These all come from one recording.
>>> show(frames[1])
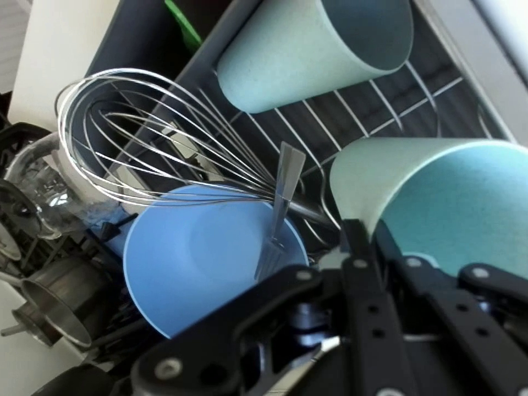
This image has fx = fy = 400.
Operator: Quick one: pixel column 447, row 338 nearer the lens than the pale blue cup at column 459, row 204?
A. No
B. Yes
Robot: B
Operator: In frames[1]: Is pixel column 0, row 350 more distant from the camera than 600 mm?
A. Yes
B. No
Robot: A
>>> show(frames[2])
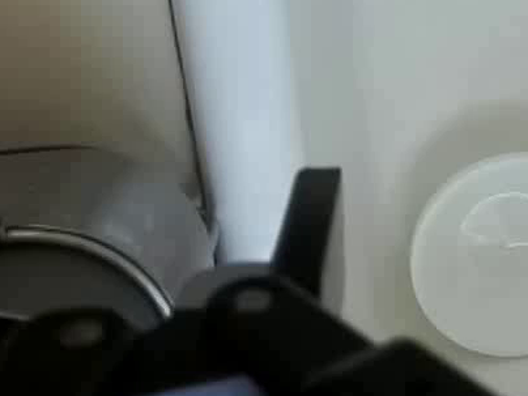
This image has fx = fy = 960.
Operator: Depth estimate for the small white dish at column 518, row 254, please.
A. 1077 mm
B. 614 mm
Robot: B
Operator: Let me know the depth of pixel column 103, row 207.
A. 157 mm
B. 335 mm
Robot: B
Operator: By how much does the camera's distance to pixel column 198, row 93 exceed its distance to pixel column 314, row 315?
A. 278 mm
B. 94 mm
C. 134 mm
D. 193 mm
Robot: A
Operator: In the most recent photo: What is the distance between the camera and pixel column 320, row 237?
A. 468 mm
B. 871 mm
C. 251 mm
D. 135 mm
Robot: D
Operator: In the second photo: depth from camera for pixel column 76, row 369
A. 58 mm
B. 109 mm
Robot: B
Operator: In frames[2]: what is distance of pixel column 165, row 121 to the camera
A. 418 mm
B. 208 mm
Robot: A
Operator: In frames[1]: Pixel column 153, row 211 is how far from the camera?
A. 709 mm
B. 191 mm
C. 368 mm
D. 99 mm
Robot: C
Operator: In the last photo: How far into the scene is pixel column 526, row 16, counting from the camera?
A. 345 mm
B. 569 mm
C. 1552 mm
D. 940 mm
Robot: B
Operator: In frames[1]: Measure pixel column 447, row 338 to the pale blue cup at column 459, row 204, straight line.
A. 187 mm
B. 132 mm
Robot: B
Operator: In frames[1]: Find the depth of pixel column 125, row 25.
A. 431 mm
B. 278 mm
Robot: B
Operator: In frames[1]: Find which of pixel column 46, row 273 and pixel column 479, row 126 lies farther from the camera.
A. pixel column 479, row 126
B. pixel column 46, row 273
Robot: B
